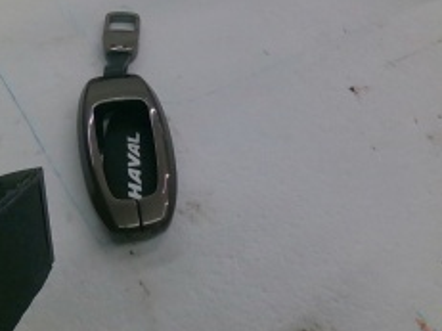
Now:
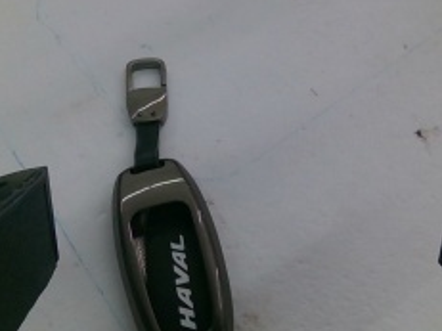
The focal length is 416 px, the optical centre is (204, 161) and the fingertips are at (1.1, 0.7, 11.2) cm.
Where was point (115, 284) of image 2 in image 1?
[73, 169]
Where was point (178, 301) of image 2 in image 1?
[129, 178]
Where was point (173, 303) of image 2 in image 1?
[123, 179]
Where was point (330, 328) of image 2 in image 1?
[264, 219]
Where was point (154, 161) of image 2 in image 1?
[121, 74]
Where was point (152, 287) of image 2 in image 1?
[107, 166]
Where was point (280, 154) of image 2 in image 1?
[232, 91]
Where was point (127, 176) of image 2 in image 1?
[95, 84]
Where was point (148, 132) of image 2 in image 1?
[118, 59]
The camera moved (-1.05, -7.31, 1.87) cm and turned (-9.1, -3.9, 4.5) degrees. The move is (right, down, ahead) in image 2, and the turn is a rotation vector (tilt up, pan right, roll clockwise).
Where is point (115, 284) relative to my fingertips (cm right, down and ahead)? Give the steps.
Same point in image 1: (73, 169)
Lens distortion: small
Without the rotation = (73, 169) rotated by (9.1, 3.9, -4.5) degrees = (101, 112)
Parallax in y = 112 − 284 = -172 px
Pixels from centre = 112 − 161 = -49 px
Depth = (focal length × move down − pixels from centre × move ahead) ÷ parallax = (416 × (-7.31) − (-49) × 1.87) ÷ (-172) = (-3040.96 − (-91.63)) ÷ (-172) = -2949.33 ÷ (-172) = 17.1 cm
Right of the camera = (x − centre x) × depth ÷ focal length = (115 − 204) × 17.1 ÷ 416 = -3.7 cm
Down from the camera = (y − centre y) × depth ÷ focal length = (284 − 161) × 17.1 ÷ 416 = 5.1 cm
Offset = (right, down, depth) − fingertips = (-3.7, 5.1, 17.1) − (1.1, 0.7, 11.2) = (-4.8, 4.4, 5.9) cm
Would closing now pinch that exact spot? no
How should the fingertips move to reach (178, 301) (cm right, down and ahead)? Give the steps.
Same point in image 1: (129, 178)
Lens distortion: small
Without the rotation = (129, 178) rotated by (9.1, 3.9, -4.5) degrees = (157, 117)
Parallax in y = 117 − 301 = -184 px
Pixels from centre = 117 − 161 = -44 px
Depth = (focal length × move down − pixels from centre × move ahead) ÷ parallax = (416 × (-7.31) − (-44) × 1.87) ÷ (-184) = (-3040.96 − (-82.28)) ÷ (-184) = -2958.68 ÷ (-184) = 16.1 cm
Right of the camera = (x − centre x) × depth ÷ focal length = (178 − 204) × 16.1 ÷ 416 = -1.0 cm
Down from the camera = (y − centre y) × depth ÷ focal length = (301 − 161) × 16.1 ÷ 416 = 5.4 cm
Offset = (right, down, depth) − fingertips = (-1.0, 5.4, 16.1) − (1.1, 0.7, 11.2) = (-2.1, 4.7, 4.9) cm
Would closing now pinch that exact spot? no
